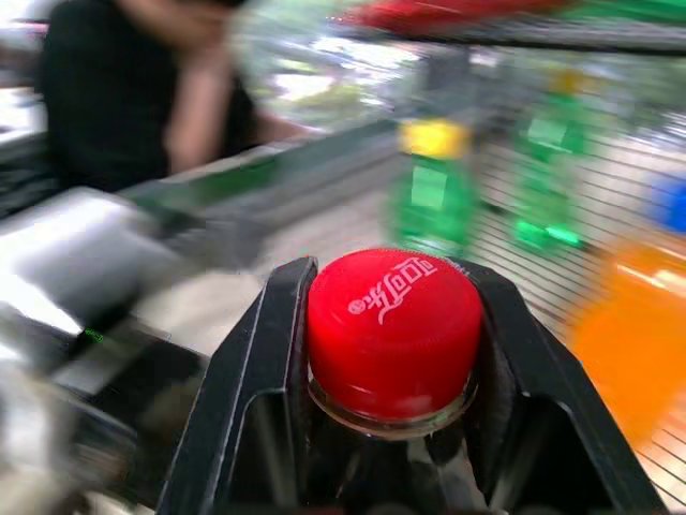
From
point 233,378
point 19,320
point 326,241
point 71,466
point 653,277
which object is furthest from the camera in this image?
point 326,241

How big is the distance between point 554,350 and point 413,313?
0.023 meters

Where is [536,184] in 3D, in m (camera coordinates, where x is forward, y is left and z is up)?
(0.354, -0.167, 0.062)

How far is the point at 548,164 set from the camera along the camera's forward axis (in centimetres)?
34.6

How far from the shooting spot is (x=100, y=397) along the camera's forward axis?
0.395ft

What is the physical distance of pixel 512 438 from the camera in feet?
0.201

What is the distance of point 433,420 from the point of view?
0.067m

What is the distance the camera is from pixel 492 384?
6.6cm

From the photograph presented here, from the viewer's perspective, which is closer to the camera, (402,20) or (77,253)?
(77,253)

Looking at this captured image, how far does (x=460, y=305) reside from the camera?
0.069 meters

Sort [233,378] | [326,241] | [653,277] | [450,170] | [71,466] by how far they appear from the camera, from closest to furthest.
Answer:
[233,378], [71,466], [653,277], [450,170], [326,241]

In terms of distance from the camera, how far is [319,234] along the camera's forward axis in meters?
0.471

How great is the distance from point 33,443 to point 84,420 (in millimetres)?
22

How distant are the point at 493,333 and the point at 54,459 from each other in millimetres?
141

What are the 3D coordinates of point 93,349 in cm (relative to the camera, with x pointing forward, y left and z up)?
(11.5, 6.7, -2.5)

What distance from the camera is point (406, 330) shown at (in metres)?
0.064

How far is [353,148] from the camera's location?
0.480m

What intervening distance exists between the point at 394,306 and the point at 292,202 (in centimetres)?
38.0

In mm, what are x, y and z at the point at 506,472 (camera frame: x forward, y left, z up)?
(64, -26, -33)

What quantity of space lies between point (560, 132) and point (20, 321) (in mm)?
366

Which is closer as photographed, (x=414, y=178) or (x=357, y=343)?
(x=357, y=343)

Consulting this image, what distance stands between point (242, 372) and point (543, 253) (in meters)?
0.389
